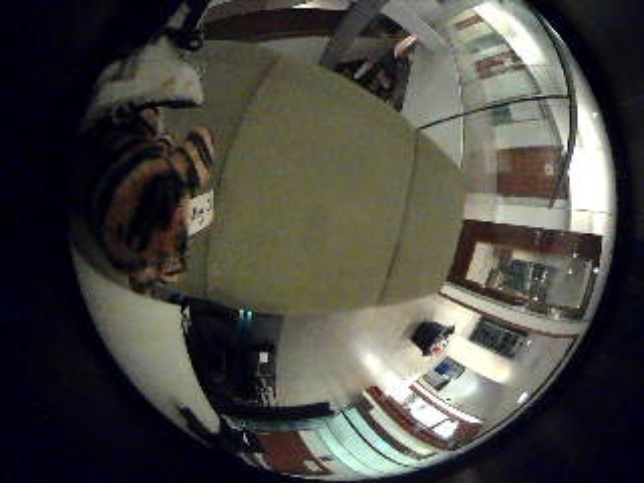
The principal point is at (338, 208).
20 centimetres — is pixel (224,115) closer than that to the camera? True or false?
false

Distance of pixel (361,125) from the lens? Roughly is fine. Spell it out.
forty-two centimetres

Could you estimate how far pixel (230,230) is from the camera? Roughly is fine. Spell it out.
thirty centimetres

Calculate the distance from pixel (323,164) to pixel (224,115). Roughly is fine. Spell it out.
twenty-eight centimetres

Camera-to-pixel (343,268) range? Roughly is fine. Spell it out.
forty-three centimetres

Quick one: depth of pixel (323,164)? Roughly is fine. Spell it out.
thirty-eight centimetres

